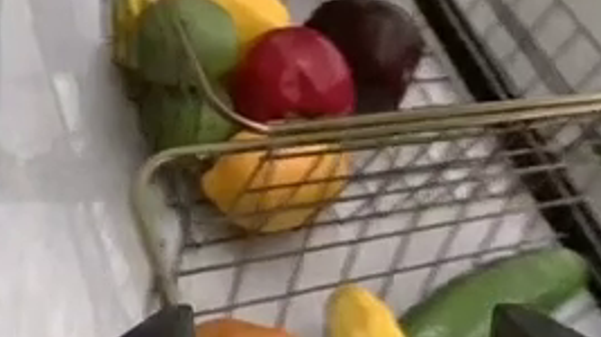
What's the range from the camera to the orange @ (253, 5)?
Options: 31.5 inches | 17.3 inches | 9.5 inches
17.3 inches
Checking: how far is the spot at pixel (21, 140) from my camera right now?
Options: 15.2 inches | 7.1 inches | 4.9 inches | 10.4 inches
15.2 inches
What is the depth value of the cucumber @ (453, 329)?
Options: 22.4 inches | 13.5 inches
13.5 inches
how far is it the cucumber @ (453, 329) to the orange @ (253, 5)
Options: 15.4 inches | 8.7 inches | 27.3 inches
8.7 inches
